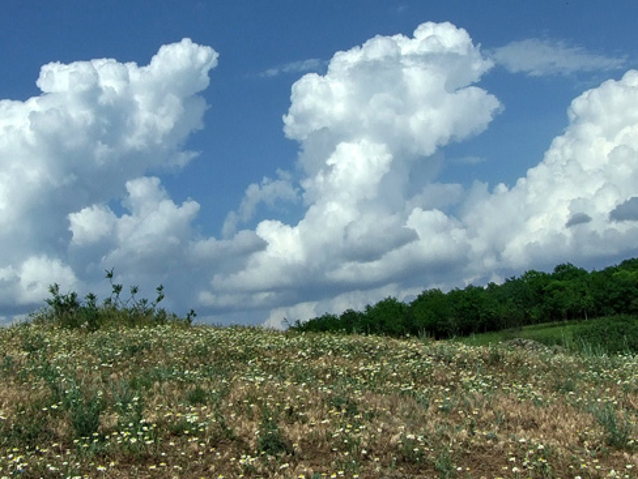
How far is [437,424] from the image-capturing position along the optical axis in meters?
11.8

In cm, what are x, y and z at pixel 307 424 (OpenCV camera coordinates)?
(-15, 239, 1149)

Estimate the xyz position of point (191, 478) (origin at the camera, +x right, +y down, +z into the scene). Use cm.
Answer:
(-140, 261, 974)

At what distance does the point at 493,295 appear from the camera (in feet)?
143

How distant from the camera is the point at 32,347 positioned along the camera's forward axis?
1714 centimetres

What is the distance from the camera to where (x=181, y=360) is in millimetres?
16041

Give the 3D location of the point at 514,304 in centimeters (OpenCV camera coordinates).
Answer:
(946, 315, 4336)

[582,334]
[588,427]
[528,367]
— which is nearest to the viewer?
[588,427]

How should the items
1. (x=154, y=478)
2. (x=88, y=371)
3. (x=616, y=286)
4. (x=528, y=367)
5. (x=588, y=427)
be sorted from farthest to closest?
(x=616, y=286) > (x=528, y=367) > (x=88, y=371) > (x=588, y=427) > (x=154, y=478)

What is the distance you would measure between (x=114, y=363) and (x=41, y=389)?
2.70m

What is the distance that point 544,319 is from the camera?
44.9 m

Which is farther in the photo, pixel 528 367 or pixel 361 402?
pixel 528 367

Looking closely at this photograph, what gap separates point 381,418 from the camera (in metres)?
12.1

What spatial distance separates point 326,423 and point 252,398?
1.61m

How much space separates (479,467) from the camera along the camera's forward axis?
1029cm

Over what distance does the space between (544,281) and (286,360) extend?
3380cm

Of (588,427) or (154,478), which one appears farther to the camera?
(588,427)

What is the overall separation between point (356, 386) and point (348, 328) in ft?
53.8

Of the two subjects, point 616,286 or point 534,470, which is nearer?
point 534,470

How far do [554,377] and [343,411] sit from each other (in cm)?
570

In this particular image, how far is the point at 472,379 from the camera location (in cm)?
1562

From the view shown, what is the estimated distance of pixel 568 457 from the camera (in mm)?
10779

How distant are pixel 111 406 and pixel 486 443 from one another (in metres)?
5.07
